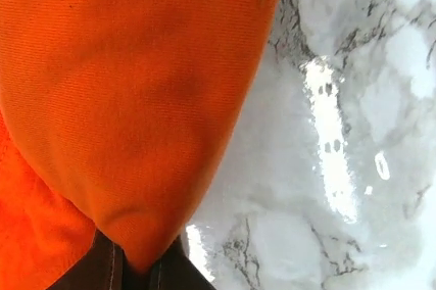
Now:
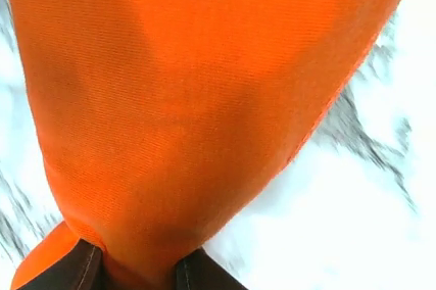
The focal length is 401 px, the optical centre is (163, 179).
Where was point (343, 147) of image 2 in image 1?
[285, 61]
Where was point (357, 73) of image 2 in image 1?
out of view
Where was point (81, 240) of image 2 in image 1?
on the gripper
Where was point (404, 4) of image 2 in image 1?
out of view
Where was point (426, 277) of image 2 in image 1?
[354, 207]
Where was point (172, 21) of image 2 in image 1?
out of view
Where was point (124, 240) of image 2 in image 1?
moved
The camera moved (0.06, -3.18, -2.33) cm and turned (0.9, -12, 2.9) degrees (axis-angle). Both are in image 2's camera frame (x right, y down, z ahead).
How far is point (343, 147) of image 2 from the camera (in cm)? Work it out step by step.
Match in image 1: (285, 61)
Lens distortion: small
With the camera's turn undone = (285, 61) rotated by (-0.9, 12, -2.9) degrees = (377, 49)
Disparity in y = 49 - 147 = -98 px
Pixels from centre = 49 - 179 = -130 px
Depth = (focal length * move down - pixels from centre * move ahead) / disparity = (401 * (-3.18) - (-130) * (-2.33)) / (-98) = (-1275.18 - 302.9) / (-98) = -1578.08 / (-98) = 16.1 cm
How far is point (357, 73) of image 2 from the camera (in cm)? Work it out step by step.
Match in image 1: out of view, so can't triangulate
Depth by eye ~ 15.0 cm
